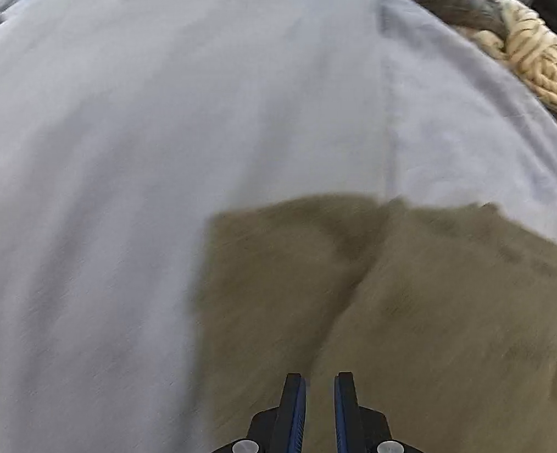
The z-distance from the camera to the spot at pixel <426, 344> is 17 cm.
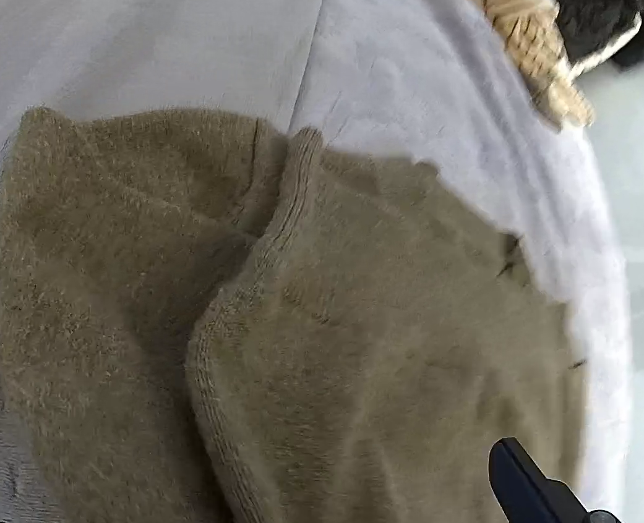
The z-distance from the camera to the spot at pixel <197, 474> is 12 cm.
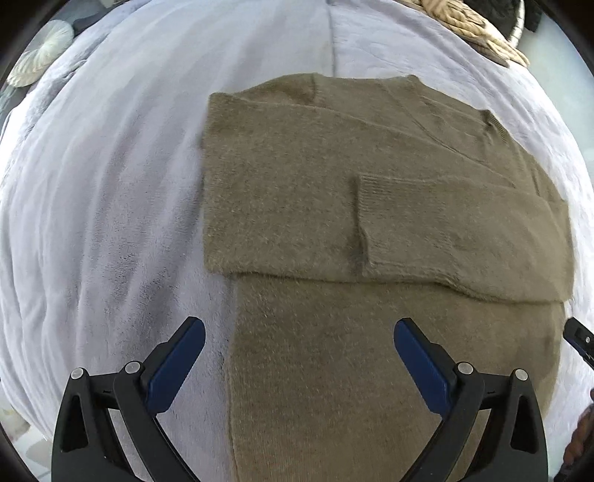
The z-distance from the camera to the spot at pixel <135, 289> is 14 cm.
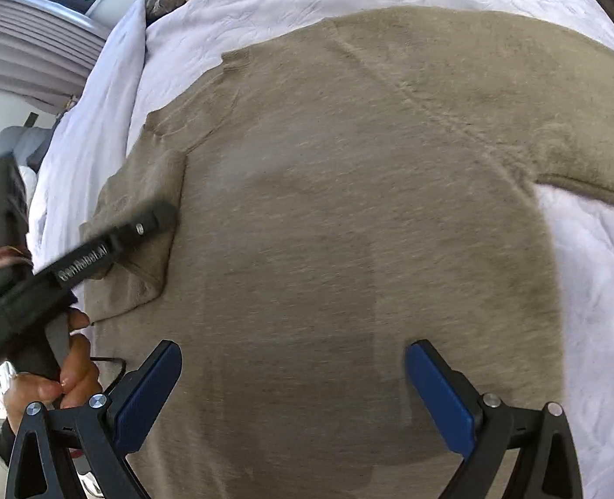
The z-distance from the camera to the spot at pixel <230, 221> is 17 cm.
